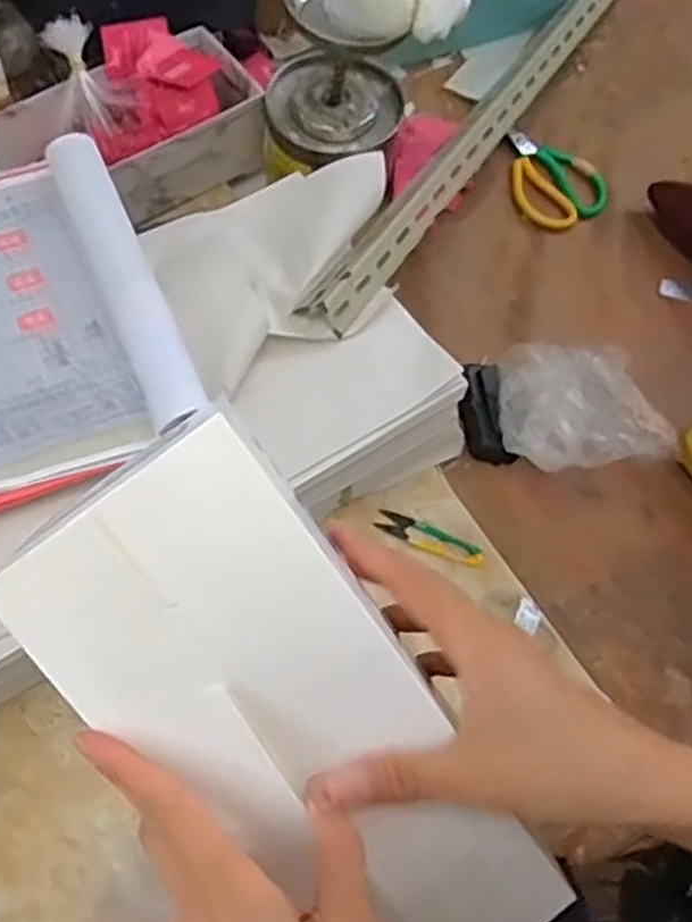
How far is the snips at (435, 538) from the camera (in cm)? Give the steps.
Opposite edges: (375, 520), (481, 564)
Actual size ≈ 10.4 cm
Apparent size = sqrt((481 - 375)^2 + (564 - 520)^2) = 115 px
Focal length ≈ 850 px
Depth = focal length * actual size / apparent size = 850 * 10.4 / 115 = 76.9 cm
